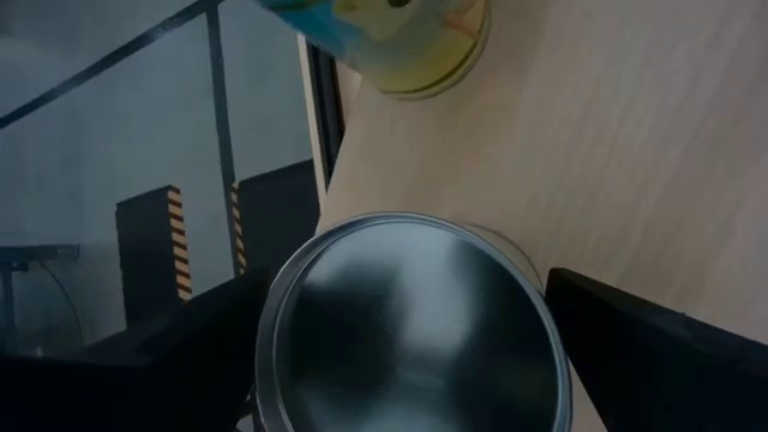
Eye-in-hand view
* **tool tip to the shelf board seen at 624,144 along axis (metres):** 0.048
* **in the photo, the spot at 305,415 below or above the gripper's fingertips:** below
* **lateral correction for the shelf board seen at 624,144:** right
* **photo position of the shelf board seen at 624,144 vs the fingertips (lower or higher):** higher
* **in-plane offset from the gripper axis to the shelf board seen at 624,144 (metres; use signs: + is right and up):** (0.078, 0.032)
